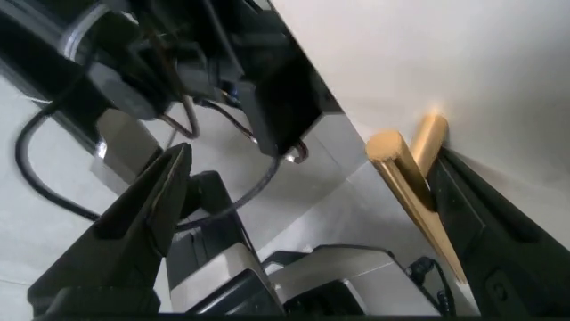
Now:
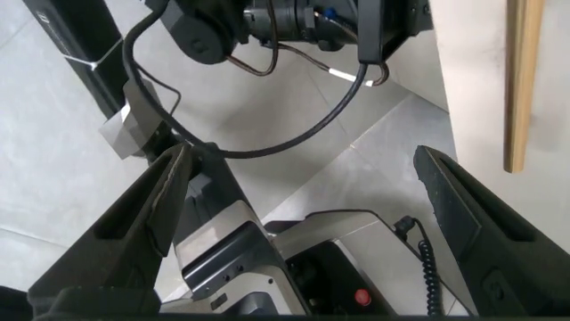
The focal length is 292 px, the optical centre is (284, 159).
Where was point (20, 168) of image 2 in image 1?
[17, 204]
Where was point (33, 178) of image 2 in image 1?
[31, 213]
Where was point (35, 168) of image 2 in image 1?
[31, 204]
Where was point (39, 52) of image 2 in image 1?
[24, 97]
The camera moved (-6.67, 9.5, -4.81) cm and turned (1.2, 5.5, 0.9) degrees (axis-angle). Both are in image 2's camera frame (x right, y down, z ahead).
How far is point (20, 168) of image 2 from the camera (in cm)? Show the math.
In image 1: (17, 204)
Lens distortion: small
Corrected for the turn = (17, 204) rotated by (-1.2, -5.5, -0.9) degrees = (-40, 220)
Disparity in x = -40 - 20 = -60 px
Pixels from centre = -40 - 284 = -324 px
Depth = (focal length × move right - pixels from centre × move ahead) / disparity = (292 × (-6.67) - (-324) × (-4.81)) / (-60) = (-1947.64 - 1558.44) / (-60) = -3506.08 / (-60) = 58.4 cm
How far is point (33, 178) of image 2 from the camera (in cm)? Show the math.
In image 1: (31, 213)
Lens distortion: small
Corrected for the turn = (31, 213) rotated by (-1.2, -5.5, -0.9) degrees = (-23, 229)
Disparity in x = -23 - 33 = -56 px
Pixels from centre = -23 - 284 = -307 px
Depth = (focal length × move right - pixels from centre × move ahead) / disparity = (292 × (-6.67) - (-307) × (-4.81)) / (-56) = (-1947.64 - 1476.67) / (-56) = -3424.31 / (-56) = 61.1 cm
